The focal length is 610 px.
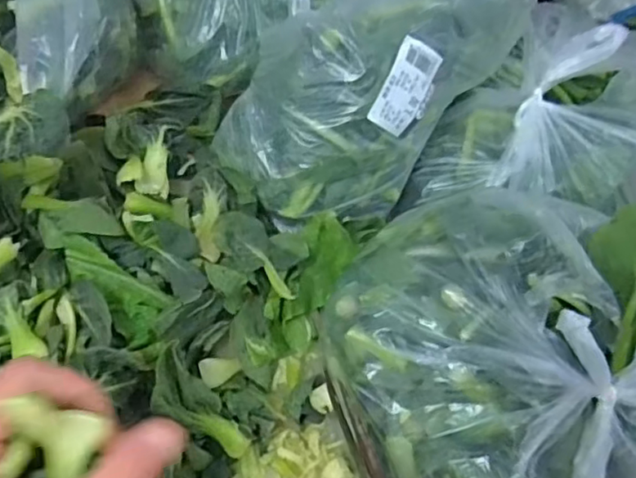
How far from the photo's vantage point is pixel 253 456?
350 millimetres

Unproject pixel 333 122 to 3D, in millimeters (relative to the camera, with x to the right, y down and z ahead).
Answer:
(9, -71, 371)

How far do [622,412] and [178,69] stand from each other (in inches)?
14.95

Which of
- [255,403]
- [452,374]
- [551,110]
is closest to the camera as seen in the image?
[452,374]

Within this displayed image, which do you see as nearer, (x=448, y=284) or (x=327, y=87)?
(x=448, y=284)

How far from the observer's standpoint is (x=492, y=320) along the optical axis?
322 mm

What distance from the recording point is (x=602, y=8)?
4.391ft

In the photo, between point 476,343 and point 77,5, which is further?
point 77,5

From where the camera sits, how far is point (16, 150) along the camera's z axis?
0.315 m

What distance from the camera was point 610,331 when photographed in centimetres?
31.7

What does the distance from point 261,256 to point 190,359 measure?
0.074m

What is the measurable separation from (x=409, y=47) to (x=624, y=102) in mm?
157

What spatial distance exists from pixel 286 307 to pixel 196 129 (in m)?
0.187

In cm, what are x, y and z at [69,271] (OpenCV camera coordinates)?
(-14.9, 1.9, 36.2)

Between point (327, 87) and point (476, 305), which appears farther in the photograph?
point (327, 87)

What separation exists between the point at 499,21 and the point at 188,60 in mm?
230

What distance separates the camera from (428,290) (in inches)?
13.35

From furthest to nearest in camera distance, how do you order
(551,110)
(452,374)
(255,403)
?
(551,110) → (255,403) → (452,374)

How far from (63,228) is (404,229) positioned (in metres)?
0.203

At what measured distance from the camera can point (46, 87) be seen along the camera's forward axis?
33.5 centimetres

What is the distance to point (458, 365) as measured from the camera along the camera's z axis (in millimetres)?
308

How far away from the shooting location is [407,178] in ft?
1.366

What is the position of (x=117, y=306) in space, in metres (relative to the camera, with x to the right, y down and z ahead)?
(-0.118, 0.039, 0.356)
